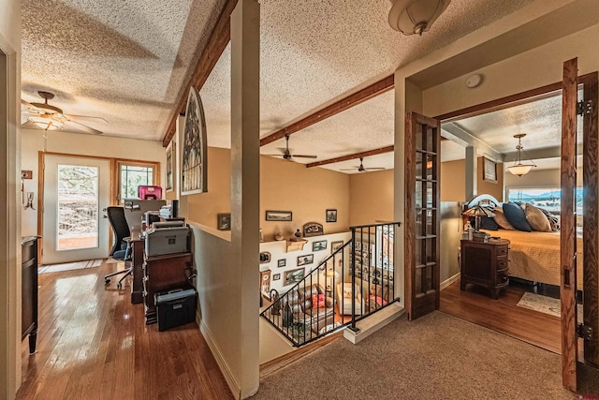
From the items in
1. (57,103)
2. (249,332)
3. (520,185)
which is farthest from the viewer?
(520,185)

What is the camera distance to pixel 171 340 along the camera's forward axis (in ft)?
6.74

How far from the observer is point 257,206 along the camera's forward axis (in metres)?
1.44

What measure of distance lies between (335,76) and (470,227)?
2.75 m

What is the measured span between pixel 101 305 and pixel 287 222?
17.7ft

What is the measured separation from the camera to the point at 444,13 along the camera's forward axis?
5.57 feet

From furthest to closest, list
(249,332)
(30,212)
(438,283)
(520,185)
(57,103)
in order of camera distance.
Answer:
1. (520,185)
2. (30,212)
3. (57,103)
4. (438,283)
5. (249,332)

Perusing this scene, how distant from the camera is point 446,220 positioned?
333cm

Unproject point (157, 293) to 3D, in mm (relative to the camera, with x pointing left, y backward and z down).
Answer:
(1425, -2303, 941)

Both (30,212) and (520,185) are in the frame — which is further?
(520,185)

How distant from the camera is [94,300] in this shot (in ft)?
9.26

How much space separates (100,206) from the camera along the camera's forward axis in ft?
15.6

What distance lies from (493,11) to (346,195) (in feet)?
26.2

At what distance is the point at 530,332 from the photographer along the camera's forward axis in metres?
2.09

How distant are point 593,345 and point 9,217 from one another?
3867mm

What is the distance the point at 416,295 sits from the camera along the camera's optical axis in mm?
2344

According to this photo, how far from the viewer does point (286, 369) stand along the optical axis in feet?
5.39

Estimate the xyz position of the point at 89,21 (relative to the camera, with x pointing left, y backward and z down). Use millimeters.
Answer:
(1608, -1753, -1368)

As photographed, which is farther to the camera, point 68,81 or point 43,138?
point 43,138

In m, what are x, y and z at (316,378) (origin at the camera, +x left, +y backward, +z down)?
(-0.12, -1.54, 1.21)

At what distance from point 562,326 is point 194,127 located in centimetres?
344

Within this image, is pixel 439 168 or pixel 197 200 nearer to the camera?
pixel 439 168

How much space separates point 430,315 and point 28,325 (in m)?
3.44
